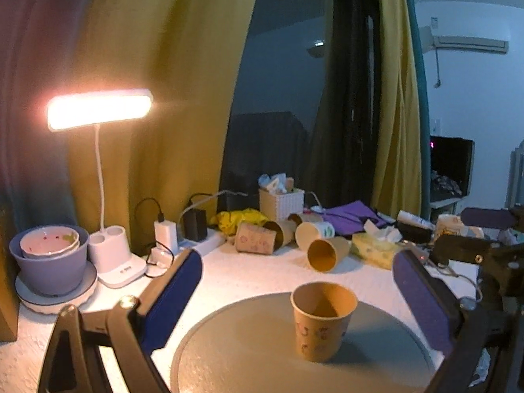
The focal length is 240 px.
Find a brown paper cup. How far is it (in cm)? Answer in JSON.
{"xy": [285, 229], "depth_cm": 55.5}
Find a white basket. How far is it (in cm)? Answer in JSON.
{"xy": [276, 207], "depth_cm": 62.4}
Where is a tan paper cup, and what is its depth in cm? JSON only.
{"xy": [324, 307], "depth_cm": 27.2}
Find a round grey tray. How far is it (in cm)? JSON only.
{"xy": [240, 377], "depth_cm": 20.3}
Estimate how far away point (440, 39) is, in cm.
161.2
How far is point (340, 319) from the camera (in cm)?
21.7
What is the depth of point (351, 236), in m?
0.617
